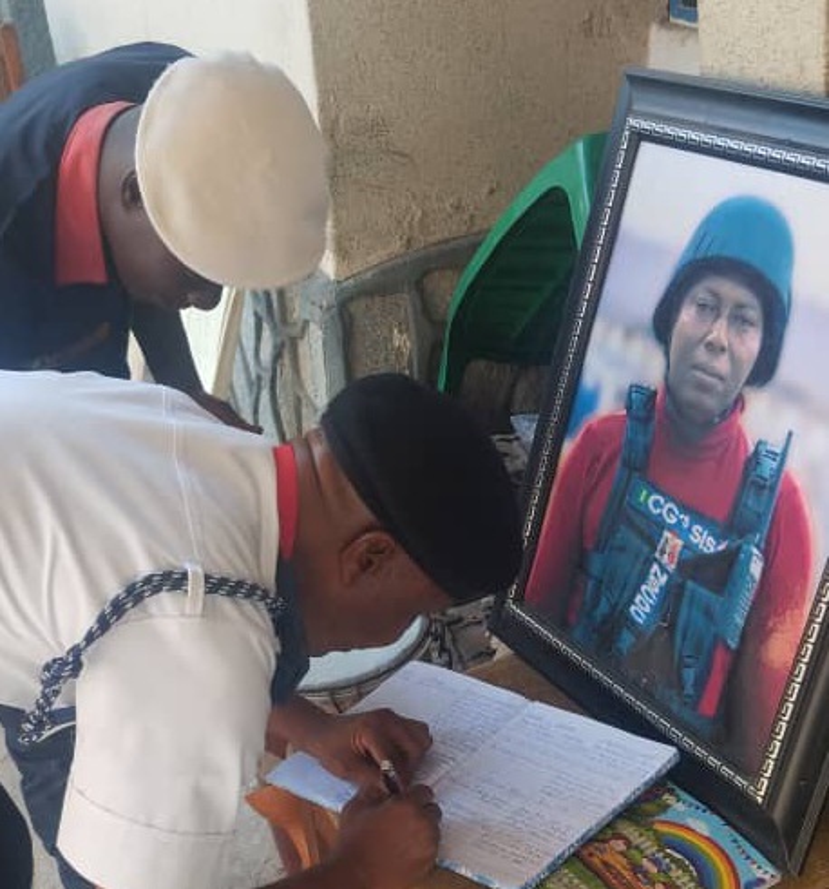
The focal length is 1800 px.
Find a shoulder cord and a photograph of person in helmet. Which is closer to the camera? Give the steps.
Shoulder cord: at (111, 618), depth ≈ 147.1 cm
Photograph of person in helmet: at (688, 493), depth ≈ 176.7 cm
Depths: 147.1 < 176.7
Closer to the camera: shoulder cord
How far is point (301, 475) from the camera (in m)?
1.616
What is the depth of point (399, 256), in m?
2.599
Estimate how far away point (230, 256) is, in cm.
195.8
